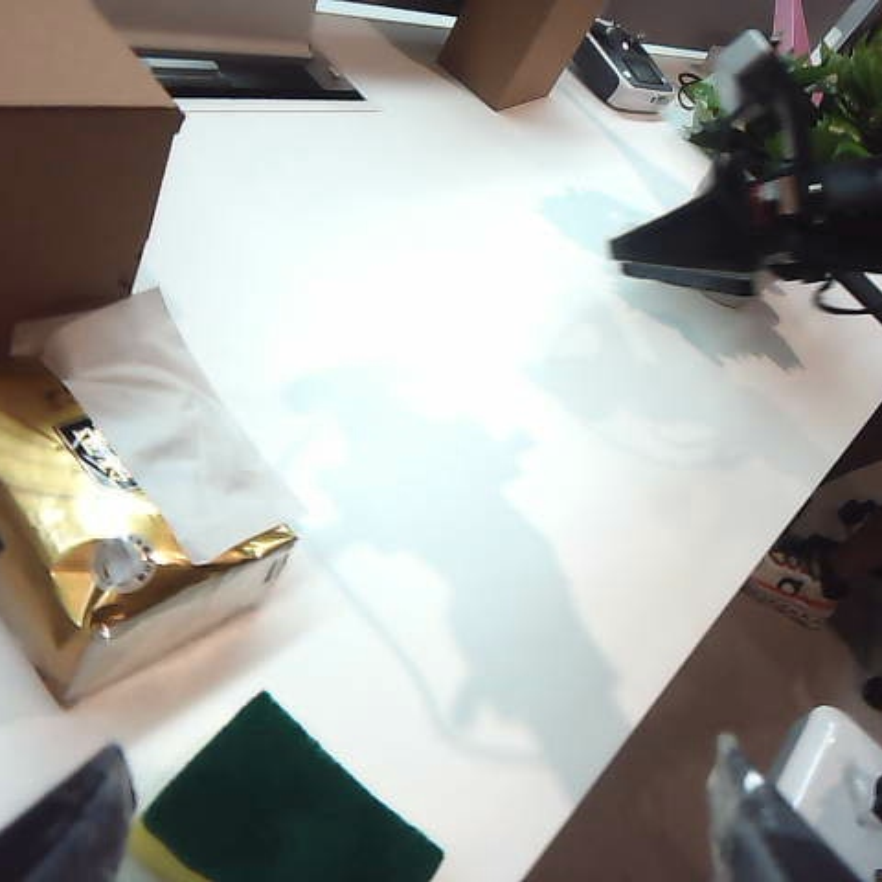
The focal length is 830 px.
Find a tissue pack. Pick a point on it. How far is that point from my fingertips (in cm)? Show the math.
Where the fingertips would meet: at (419, 777), depth ~ 9.5 cm
Tissue pack: at (74, 555), depth ~ 31.4 cm
Forward = object depth - fingertip depth = 31.4 - 9.5 = 21.9 cm
Right of the fingertips ~ -15.1 cm
Down from the fingertips ~ 0.4 cm
Total distance = sqrt(forward**2 + right**2 + down**2) = sqrt(21.9**2 + (-15.1)**2 + 0.4**2) = 26.6 cm
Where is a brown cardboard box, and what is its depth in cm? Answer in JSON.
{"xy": [508, 46], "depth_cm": 94.3}
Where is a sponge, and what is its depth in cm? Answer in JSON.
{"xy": [261, 807], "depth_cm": 31.9}
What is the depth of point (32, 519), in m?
0.316
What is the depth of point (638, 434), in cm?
68.5
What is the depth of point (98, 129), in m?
0.308
